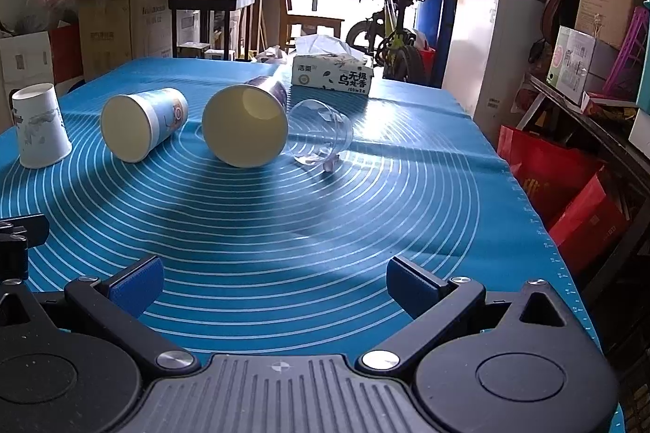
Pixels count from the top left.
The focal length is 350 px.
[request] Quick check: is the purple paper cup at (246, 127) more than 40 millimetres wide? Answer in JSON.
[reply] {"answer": true}
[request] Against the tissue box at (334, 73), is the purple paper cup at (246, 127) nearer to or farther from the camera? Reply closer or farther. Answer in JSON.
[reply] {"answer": "closer"}
